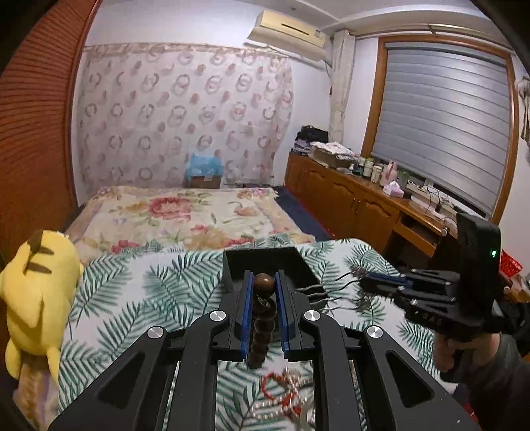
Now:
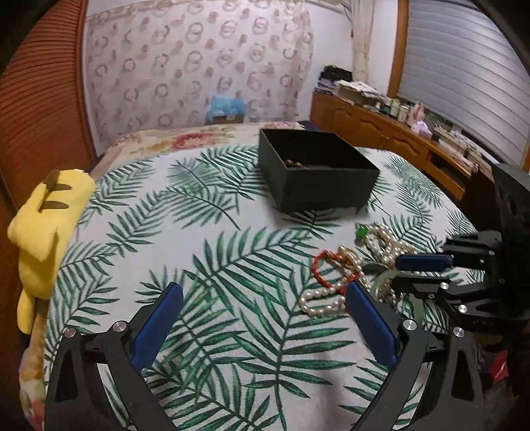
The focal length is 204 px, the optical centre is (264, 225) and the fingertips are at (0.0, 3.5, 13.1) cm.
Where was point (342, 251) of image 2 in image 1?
[286, 373]
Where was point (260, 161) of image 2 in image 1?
[223, 277]
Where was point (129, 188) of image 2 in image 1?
[110, 293]
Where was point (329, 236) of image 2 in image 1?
[278, 358]
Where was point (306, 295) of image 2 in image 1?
[255, 406]
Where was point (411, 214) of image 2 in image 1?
[363, 318]
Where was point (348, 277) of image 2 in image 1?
[287, 395]
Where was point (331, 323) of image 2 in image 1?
[273, 424]
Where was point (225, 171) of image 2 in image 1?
[193, 287]
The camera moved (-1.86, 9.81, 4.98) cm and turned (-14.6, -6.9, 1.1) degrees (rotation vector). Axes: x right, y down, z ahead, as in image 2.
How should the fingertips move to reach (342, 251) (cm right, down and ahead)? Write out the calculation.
Same point in image 1: (286, 373)
Lens distortion: too large to triangulate
Depth: about 18.7 cm
Right of the camera: about 7.5 cm
Down from the camera: about 2.5 cm
Offset = (right, down, depth) - fingertips = (7.5, 2.5, 18.7) - (0.0, 3.5, 13.1) = (7.5, -1.0, 5.6) cm
If I closed now, would that point be between the fingertips? no
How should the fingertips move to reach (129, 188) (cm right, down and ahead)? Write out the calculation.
Same point in image 1: (110, 293)
Lens distortion: too large to triangulate
Depth: about 24.7 cm
Right of the camera: about -19.7 cm
Down from the camera: about -5.4 cm
Offset = (right, down, depth) - fingertips = (-19.7, -5.4, 24.7) - (0.0, 3.5, 13.1) = (-19.7, -8.9, 11.6) cm
If I closed now, would that point be between the fingertips? no
